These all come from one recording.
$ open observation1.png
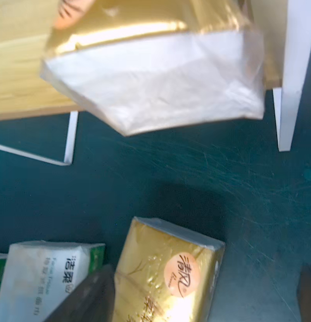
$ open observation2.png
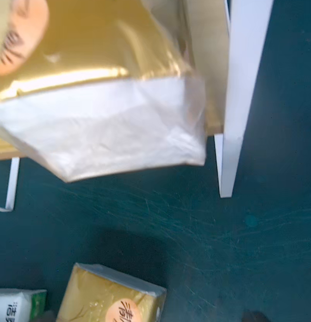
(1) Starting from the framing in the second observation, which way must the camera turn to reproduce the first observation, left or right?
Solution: Left
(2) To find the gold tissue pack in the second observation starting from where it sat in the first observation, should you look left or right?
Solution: Left
